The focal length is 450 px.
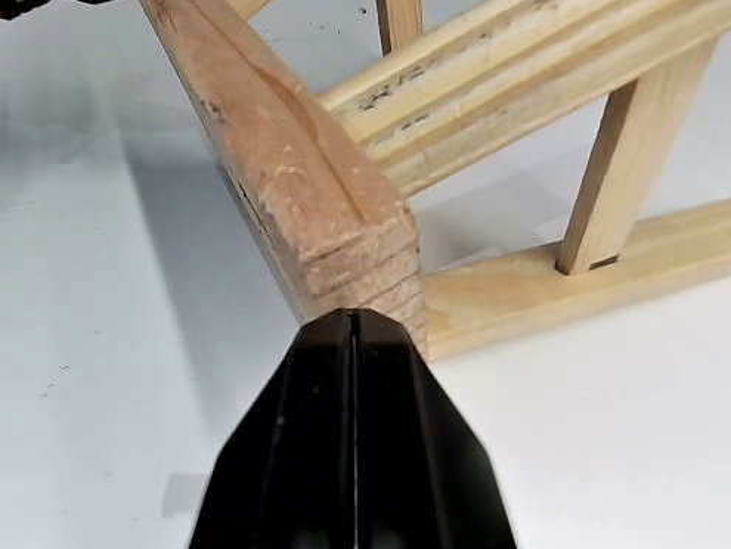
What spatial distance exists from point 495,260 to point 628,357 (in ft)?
0.24

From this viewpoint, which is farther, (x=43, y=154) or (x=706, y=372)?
(x=43, y=154)

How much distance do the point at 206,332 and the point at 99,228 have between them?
121mm

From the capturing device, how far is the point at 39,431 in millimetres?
201

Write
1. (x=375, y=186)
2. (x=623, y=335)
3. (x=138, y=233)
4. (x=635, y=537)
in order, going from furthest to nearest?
1. (x=138, y=233)
2. (x=623, y=335)
3. (x=635, y=537)
4. (x=375, y=186)

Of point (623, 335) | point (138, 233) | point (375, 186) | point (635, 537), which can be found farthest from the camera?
point (138, 233)

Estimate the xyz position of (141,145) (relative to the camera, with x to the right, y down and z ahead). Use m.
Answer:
(-0.170, -0.098, 0.347)

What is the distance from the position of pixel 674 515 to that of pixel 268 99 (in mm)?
191

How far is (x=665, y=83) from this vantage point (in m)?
0.14

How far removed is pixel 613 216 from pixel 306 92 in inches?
5.30

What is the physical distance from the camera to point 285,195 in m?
0.10

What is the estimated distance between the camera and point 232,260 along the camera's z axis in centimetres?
26.2

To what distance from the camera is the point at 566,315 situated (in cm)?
20.6

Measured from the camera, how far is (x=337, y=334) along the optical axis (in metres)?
0.09

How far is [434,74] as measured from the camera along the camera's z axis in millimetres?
112

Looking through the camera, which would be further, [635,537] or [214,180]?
[214,180]

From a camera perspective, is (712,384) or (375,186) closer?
(375,186)

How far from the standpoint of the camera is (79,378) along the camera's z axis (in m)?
0.22

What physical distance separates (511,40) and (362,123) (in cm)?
3.9

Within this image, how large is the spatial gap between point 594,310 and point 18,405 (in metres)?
0.28

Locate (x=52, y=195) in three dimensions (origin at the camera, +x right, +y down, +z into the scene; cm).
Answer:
(-21.8, -5.5, 31.7)

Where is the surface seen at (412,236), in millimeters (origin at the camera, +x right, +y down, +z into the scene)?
(10, -8, 97)

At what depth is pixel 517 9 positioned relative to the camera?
0.351 ft
